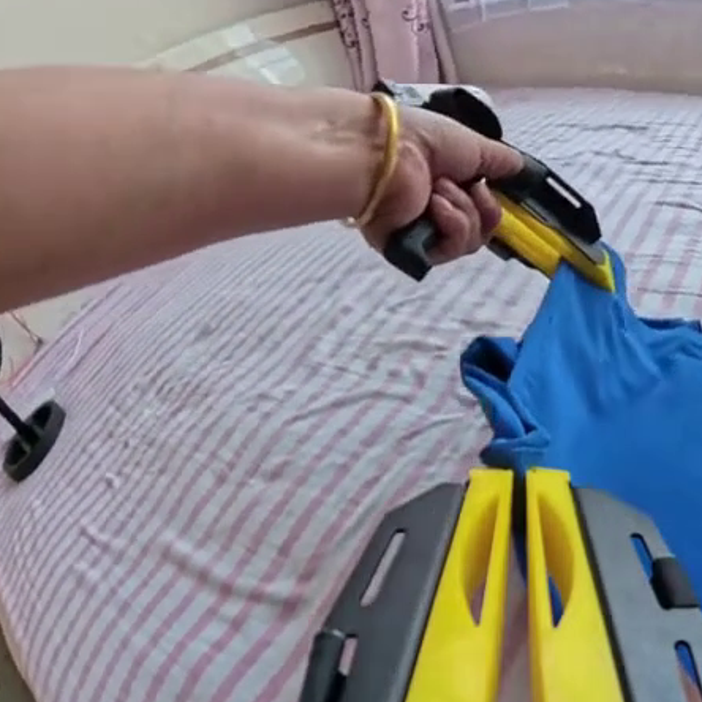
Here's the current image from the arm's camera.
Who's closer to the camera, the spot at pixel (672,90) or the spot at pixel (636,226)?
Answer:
That would be the spot at pixel (636,226).
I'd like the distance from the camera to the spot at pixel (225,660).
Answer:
Approximately 38.1 cm.
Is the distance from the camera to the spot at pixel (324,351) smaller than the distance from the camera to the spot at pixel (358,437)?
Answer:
no
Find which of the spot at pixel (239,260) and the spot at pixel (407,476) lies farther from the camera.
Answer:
It's the spot at pixel (239,260).
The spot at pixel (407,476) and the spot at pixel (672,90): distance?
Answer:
Looks like 192.6 cm.
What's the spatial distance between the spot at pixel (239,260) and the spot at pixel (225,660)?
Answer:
Close to 97.5 cm.
